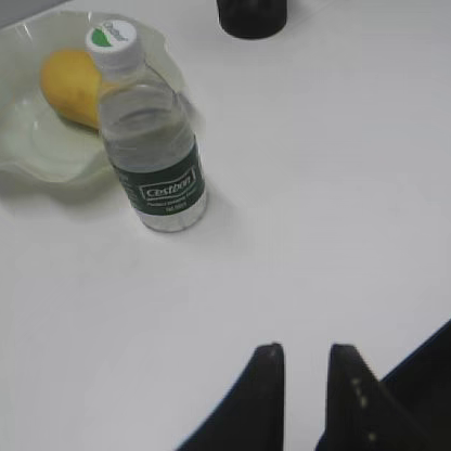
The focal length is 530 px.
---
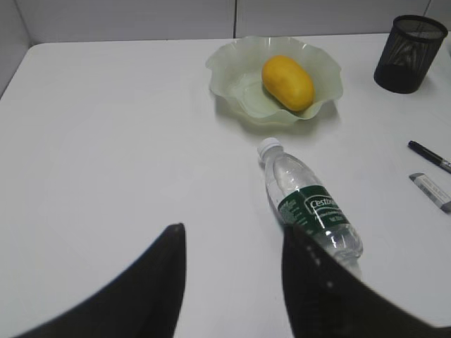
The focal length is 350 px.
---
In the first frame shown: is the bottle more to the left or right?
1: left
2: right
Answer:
1: left
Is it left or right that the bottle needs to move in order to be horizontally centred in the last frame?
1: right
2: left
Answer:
2: left
